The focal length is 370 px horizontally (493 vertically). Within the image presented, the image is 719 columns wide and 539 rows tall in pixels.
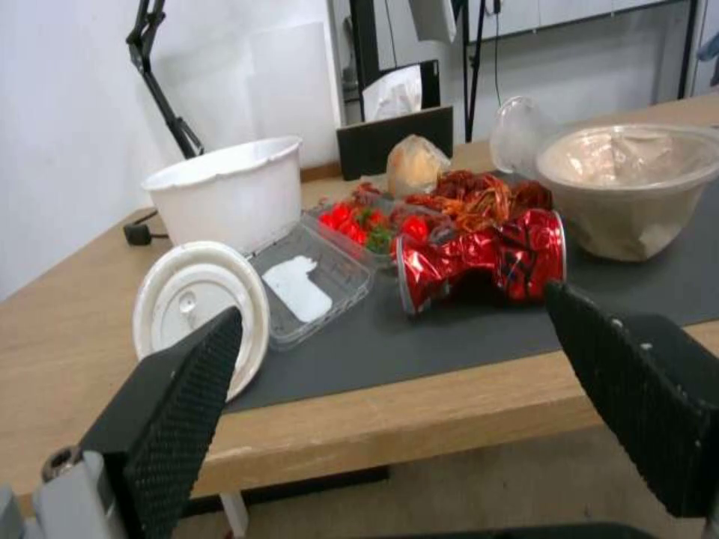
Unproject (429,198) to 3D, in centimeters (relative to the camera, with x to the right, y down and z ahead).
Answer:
(7.8, -7.1, 43.1)

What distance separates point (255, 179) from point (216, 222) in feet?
0.202

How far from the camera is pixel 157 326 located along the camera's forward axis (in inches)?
8.75

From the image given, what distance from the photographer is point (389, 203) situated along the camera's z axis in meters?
0.455

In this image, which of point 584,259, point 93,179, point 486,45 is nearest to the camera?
point 584,259

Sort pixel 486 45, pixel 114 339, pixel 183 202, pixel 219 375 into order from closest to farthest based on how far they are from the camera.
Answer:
pixel 219 375 < pixel 114 339 < pixel 183 202 < pixel 486 45

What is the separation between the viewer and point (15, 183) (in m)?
0.770

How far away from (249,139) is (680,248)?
0.724 meters

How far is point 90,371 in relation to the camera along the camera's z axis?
31.7cm

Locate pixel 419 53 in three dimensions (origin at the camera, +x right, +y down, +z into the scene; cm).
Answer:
(39.1, -117.3, 251.3)

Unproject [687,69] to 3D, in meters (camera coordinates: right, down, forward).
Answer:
(2.325, -1.139, 2.620)

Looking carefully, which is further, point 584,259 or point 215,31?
point 215,31

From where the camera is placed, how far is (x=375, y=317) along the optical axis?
30.8 cm

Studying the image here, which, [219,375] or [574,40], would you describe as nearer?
[219,375]

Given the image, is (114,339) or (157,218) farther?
(157,218)

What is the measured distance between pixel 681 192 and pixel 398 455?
0.235 m

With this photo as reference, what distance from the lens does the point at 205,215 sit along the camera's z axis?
431mm

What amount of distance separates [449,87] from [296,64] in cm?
223.7

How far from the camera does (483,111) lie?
283.1 cm

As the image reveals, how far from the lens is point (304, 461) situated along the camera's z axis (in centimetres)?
21.8

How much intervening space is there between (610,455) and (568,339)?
119.6 cm

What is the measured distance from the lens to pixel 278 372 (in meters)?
0.270

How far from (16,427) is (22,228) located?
2.452 ft
